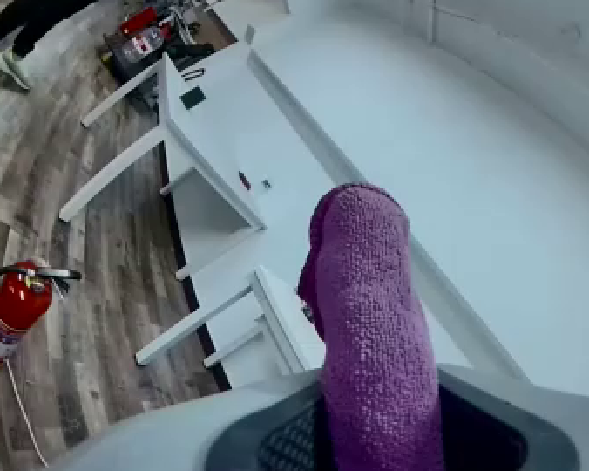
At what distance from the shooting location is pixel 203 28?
4.73 metres

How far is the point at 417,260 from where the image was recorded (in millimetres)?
1367

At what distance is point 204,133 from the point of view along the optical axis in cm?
155.1

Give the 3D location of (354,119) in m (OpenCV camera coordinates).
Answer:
(0.417, -0.887, 1.881)

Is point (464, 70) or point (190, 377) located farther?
point (464, 70)

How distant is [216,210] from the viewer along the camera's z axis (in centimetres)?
209.0

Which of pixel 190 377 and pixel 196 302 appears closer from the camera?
pixel 190 377

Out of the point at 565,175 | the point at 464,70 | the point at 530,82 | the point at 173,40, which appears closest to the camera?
the point at 565,175

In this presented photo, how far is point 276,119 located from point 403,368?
8.402 ft

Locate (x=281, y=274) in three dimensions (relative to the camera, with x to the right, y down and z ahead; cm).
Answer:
(-8.5, 24.1, 166.7)

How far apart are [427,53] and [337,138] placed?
1.42m

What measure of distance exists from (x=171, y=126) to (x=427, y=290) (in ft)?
4.78

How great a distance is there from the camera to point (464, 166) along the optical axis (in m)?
1.40

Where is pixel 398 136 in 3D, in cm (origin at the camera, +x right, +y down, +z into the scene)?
(69.0, -70.4, 167.9)

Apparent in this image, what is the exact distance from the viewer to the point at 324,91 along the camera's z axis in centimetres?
215.4

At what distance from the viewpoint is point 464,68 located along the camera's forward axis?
5.889ft

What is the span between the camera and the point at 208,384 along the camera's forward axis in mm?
1436

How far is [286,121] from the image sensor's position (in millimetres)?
2318

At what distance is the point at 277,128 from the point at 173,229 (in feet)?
3.95

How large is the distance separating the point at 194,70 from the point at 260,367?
3.31m

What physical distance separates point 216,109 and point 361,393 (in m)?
3.16

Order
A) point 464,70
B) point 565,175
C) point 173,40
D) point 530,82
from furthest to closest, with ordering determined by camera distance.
point 173,40
point 464,70
point 530,82
point 565,175

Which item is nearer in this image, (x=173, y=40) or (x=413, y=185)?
(x=413, y=185)
